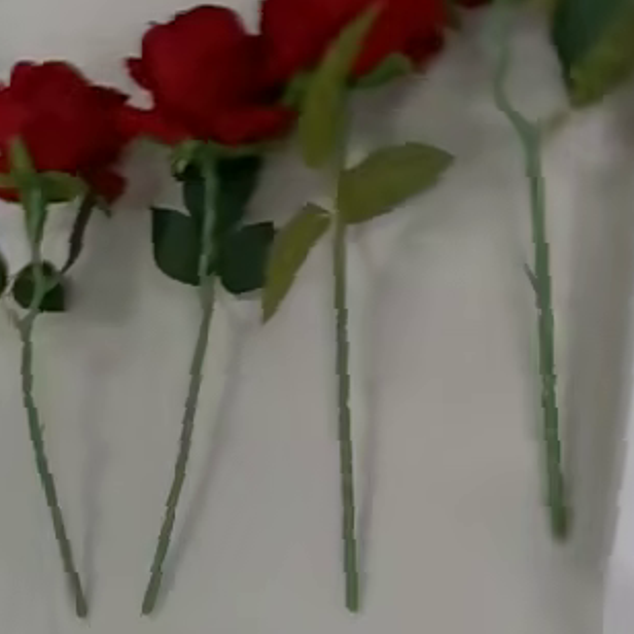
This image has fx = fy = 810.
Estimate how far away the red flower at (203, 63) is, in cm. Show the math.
Physical size ≈ 6.3 cm
Edges: (192, 10), (222, 145)
Size in pixels = √((222 - 192)² + (145 - 10)²) = 138 px
Distance = focal length · physical size / size in pixels = 810 · 6.3 / 138 = 37.0 cm
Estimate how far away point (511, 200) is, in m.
0.36
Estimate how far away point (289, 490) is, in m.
0.41
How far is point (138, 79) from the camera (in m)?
0.40
